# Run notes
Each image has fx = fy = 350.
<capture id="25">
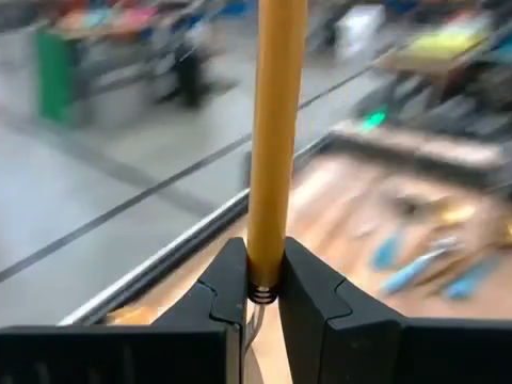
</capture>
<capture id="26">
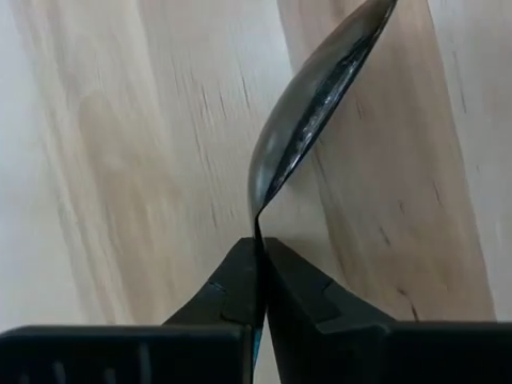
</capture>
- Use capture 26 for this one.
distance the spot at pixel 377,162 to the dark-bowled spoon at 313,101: 0.04 m
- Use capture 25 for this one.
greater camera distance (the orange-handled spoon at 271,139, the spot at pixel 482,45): The spot at pixel 482,45
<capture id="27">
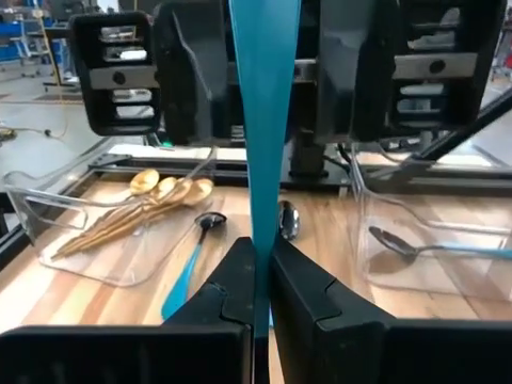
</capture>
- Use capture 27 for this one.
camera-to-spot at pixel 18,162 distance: 2.82 m
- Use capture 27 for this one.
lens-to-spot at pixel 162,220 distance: 0.48 m
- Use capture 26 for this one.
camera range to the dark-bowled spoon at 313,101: 0.09 m
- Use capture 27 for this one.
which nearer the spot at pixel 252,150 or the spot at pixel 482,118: The spot at pixel 252,150
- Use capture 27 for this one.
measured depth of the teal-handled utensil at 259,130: 0.09 m
